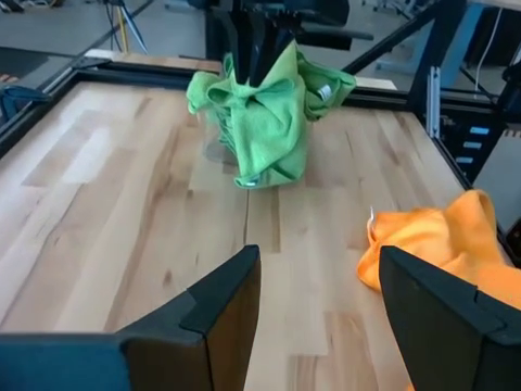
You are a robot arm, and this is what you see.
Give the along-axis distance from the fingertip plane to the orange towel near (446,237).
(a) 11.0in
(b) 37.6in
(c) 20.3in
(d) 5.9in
(a) 11.0in
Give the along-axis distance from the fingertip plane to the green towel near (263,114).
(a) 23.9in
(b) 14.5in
(b) 14.5in
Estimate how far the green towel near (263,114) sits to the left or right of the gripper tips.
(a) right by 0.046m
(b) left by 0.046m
(b) left by 0.046m
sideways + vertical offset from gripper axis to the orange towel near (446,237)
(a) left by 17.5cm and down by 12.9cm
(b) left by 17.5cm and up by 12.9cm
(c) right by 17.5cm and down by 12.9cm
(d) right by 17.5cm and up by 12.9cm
(c) right by 17.5cm and down by 12.9cm
